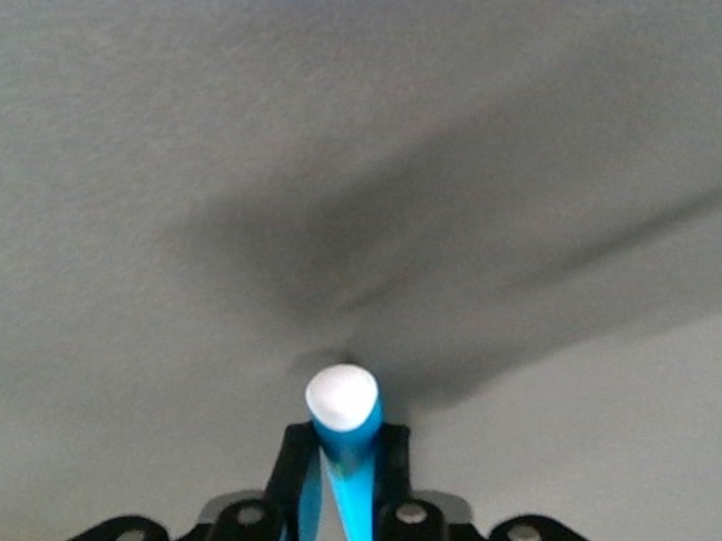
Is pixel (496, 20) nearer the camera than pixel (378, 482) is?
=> yes
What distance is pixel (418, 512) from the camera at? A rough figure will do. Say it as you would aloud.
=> twelve centimetres
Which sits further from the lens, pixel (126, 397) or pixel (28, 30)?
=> pixel (126, 397)
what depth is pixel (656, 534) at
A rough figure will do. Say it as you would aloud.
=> twenty-four centimetres
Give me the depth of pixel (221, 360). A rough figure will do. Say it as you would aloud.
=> fifteen centimetres
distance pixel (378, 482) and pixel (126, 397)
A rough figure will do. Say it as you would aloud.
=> six centimetres
